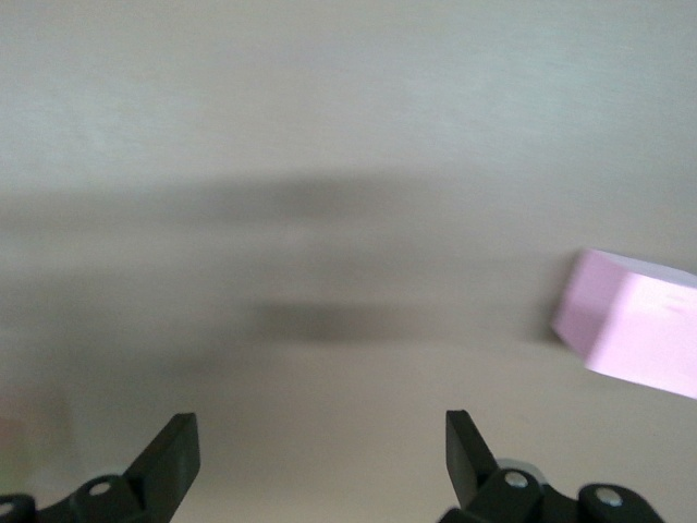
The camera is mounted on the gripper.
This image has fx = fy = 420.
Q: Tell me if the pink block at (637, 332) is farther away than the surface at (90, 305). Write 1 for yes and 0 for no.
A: 0
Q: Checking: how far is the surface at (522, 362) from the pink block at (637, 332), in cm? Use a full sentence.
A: The estimated distance from the pink block at (637, 332) to the surface at (522, 362) is 8.7 cm.
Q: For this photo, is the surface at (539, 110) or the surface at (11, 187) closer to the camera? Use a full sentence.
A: Of the surface at (539, 110) and the surface at (11, 187), the shallower in depth is the surface at (539, 110).
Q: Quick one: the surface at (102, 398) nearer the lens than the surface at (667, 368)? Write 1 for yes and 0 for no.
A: 0
